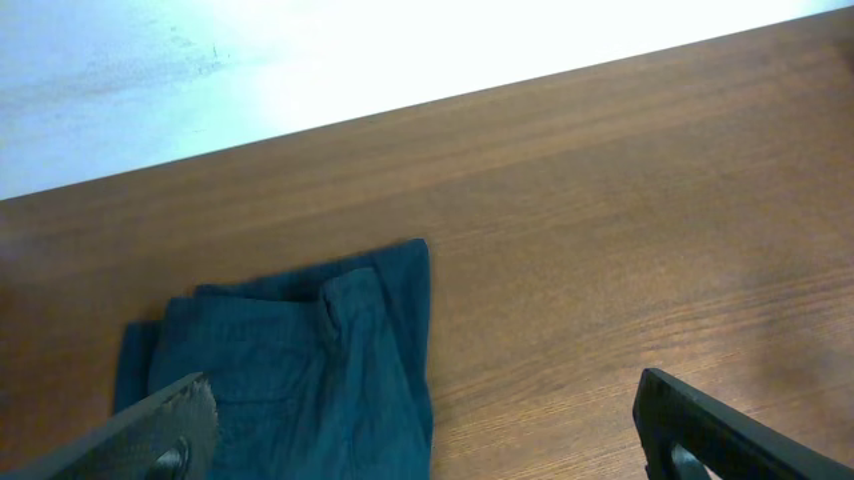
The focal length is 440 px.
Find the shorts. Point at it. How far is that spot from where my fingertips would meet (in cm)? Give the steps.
Where the fingertips would meet: at (423, 394), depth ≈ 9.5 cm
Shorts: at (295, 360), depth ≈ 39.2 cm
Ahead = object depth - fingertip depth = 39.2 - 9.5 = 29.7 cm
Right of the fingertips ≈ -11.9 cm
Down from the fingertips ≈ 7.4 cm
Total distance = sqrt(ahead^2 + right^2 + down^2) = sqrt(29.7^2 + (-11.9)^2 + 7.4^2) = 32.8 cm
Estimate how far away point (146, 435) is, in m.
0.073
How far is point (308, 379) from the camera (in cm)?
37.6
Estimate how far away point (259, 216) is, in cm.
53.4
